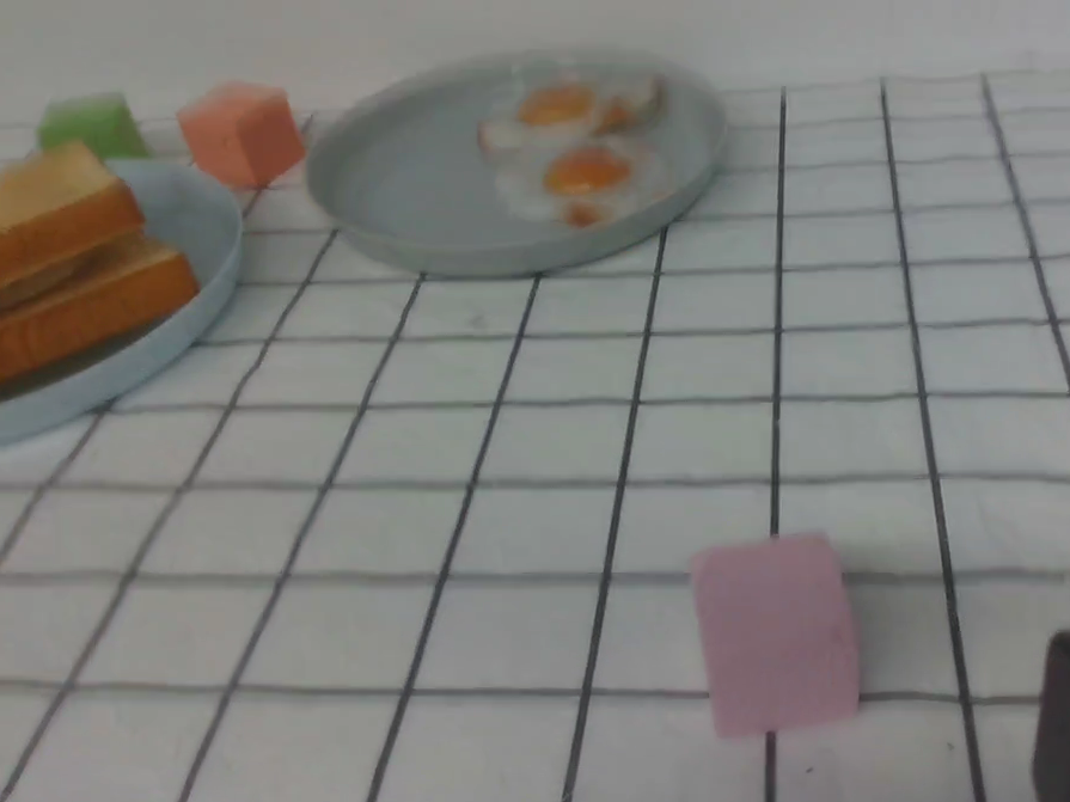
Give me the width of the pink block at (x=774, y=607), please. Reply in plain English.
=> Approximately 3.5 cm.
